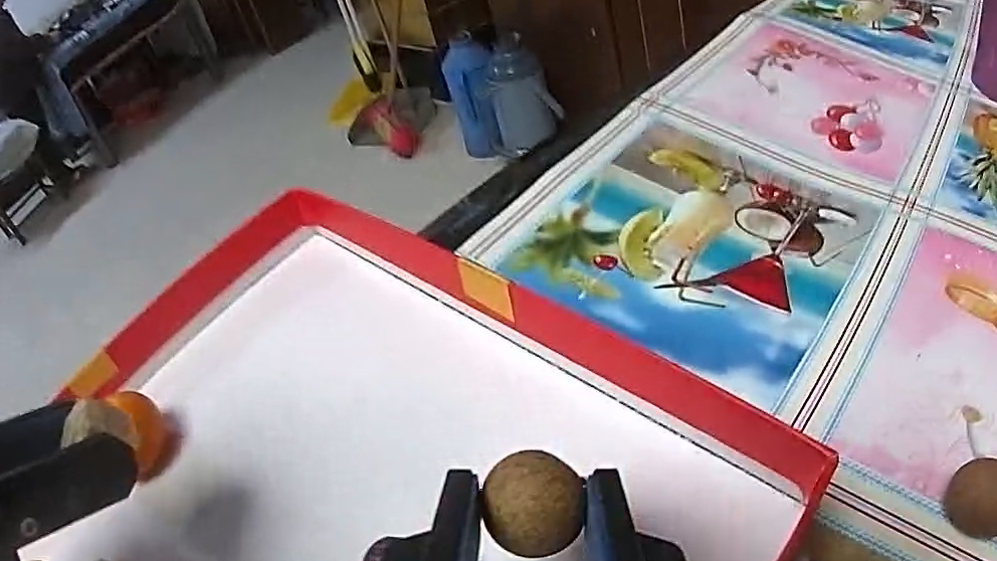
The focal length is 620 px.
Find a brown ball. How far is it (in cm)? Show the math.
Position in the image: (532, 492)
Edges: (533, 450), (533, 557)
Span in the image = 557 - 450 = 107 px
True span ≈ 2.1 cm
Distance from the camera = focal length × true span / span in the image = 620 × 2.1 / 107 = 12.2 cm
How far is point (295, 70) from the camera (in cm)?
274.8
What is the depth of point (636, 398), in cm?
17.8
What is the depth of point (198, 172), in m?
2.242
